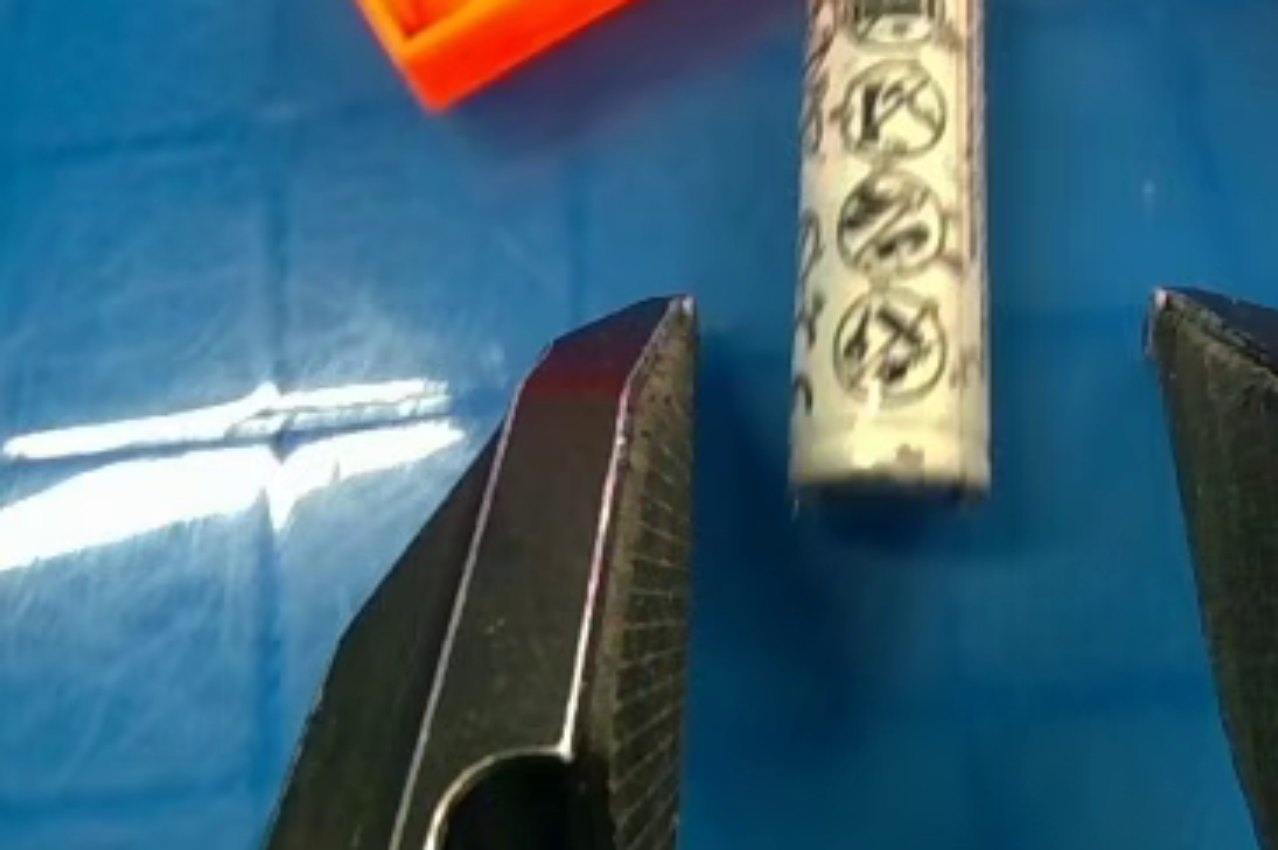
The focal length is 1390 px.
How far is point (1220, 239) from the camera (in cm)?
11.3
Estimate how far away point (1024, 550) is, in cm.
10.4
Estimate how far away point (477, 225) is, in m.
0.119
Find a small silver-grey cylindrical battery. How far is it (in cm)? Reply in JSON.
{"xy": [894, 337], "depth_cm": 9.9}
